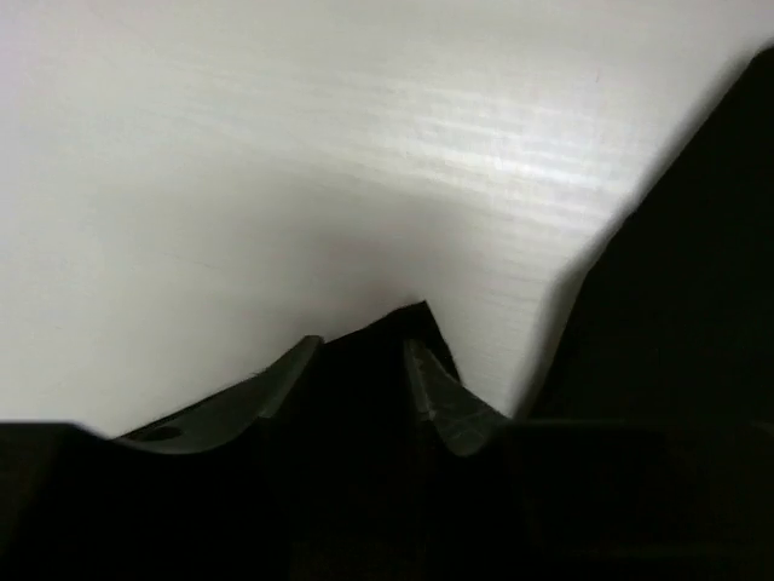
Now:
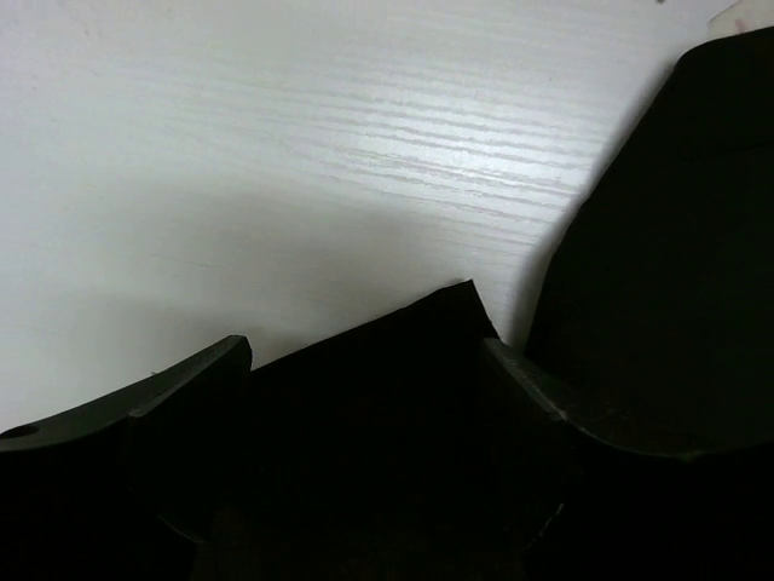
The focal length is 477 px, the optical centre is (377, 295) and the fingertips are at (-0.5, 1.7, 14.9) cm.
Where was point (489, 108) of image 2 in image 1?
[527, 106]
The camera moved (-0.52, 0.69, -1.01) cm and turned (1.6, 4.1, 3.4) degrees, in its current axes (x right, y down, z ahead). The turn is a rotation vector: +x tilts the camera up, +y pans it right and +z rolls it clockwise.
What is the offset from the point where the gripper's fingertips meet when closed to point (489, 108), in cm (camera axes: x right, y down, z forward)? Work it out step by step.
In image 1: (527, 106)
Lens distortion: small, but the point shifts too little to triangulate reliably
Estimated depth ≈ 14.8 cm
Right of the camera = (x − centre x) × depth / focal length = (489 − 377) × 14.8 / 477 = 3.5 cm
Down from the camera = (y − centre y) × depth / focal length = (108 − 295) × 14.8 / 477 = -5.8 cm
From the fingertips = (right, down, depth) − fingertips = (3.5, -5.8, 14.8) − (-0.5, 1.7, 14.9) = (4.0, -7.5, -0.1) cm
Between the fingers? no
